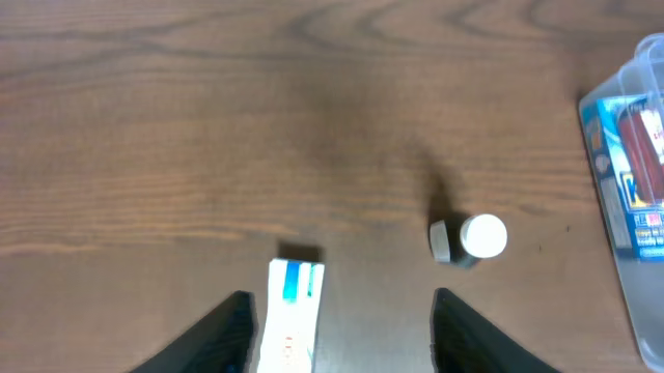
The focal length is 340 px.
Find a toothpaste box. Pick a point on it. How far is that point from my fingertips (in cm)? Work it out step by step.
Where the fingertips would meet: at (331, 306), depth ≈ 9.5 cm
Toothpaste box: at (620, 119), depth ≈ 33.5 cm
Forward = object depth − fingertip depth = 33.5 − 9.5 = 24.0 cm
Right of the fingertips ≈ 28.8 cm
Down from the fingertips ≈ -10.2 cm
Distance = √(forward² + right² + down²) = √(24.0² + 28.8² + (-10.2)²) = 38.9 cm
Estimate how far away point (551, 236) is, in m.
0.361
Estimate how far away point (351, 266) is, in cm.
36.2
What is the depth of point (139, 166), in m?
0.395
